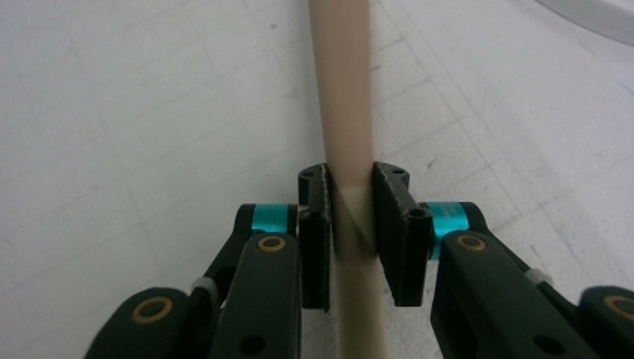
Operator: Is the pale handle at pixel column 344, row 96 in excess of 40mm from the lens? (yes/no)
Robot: Yes.
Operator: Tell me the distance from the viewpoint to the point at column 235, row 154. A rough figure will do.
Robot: The depth is 120mm.
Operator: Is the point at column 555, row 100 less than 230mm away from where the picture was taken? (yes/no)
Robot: Yes.
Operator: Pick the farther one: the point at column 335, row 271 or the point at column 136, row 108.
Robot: That's the point at column 136, row 108.
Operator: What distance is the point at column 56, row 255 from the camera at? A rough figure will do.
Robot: Maybe 115mm.
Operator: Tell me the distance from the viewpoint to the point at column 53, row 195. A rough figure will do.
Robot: Looks like 120mm.
